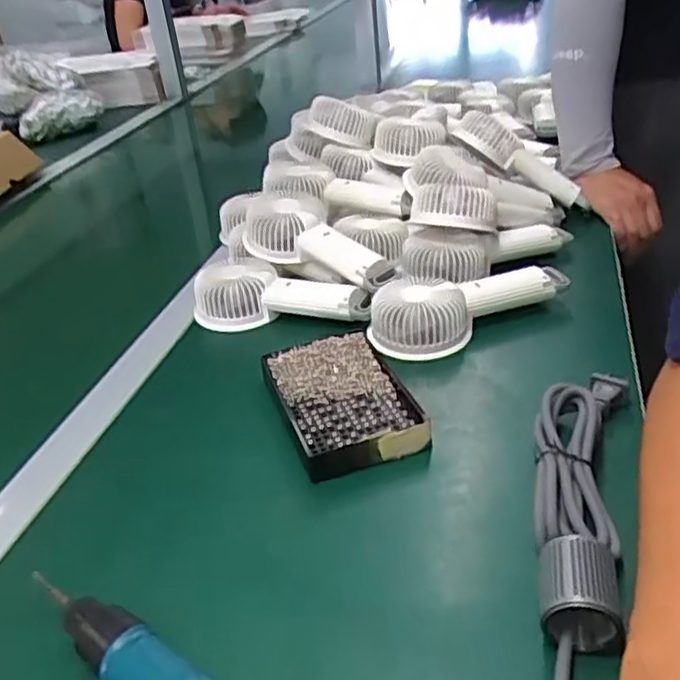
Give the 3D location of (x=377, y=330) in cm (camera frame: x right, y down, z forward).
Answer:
(3.2, -0.8, 59.0)

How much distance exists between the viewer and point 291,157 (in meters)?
0.896

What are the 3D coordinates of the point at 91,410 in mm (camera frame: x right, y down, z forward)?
(-206, 59, 579)

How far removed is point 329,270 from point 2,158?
587mm

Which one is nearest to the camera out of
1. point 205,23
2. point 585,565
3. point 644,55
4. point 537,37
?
point 585,565

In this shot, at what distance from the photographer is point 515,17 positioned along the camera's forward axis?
2.344 m

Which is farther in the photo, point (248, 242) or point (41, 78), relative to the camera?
point (41, 78)

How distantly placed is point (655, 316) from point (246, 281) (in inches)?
21.78

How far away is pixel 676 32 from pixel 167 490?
0.747 metres

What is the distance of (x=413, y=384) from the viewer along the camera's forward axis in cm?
56.1

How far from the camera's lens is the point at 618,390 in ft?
1.637

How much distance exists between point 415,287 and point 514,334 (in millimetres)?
99

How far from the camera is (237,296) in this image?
644 millimetres

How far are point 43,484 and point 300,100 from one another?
7.408 ft

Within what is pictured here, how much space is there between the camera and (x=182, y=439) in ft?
1.756

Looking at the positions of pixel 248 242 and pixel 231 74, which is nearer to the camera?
pixel 248 242

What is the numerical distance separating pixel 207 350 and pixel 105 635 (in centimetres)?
31.6

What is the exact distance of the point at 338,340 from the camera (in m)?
0.571

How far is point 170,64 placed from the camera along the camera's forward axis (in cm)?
121.7

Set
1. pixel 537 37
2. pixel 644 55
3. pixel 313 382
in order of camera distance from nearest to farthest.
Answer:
pixel 313 382, pixel 644 55, pixel 537 37

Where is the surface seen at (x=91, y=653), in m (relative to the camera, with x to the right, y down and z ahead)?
(-0.126, 0.159, 0.353)

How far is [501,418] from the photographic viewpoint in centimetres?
51.9

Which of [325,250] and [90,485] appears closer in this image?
[90,485]
